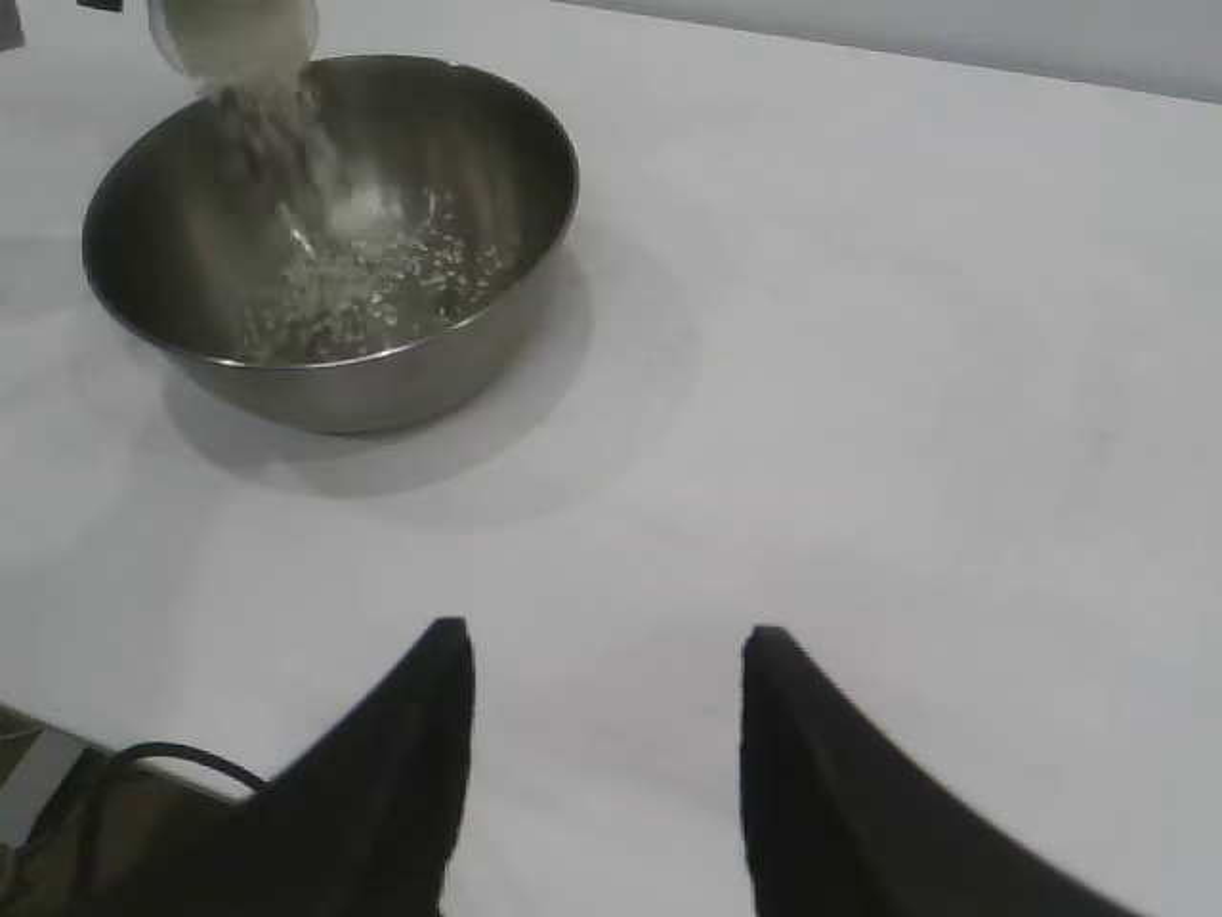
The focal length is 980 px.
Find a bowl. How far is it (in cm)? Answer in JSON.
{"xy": [163, 262], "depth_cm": 33.3}
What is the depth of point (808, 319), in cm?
36.4
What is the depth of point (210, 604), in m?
0.291
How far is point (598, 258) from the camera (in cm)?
38.7
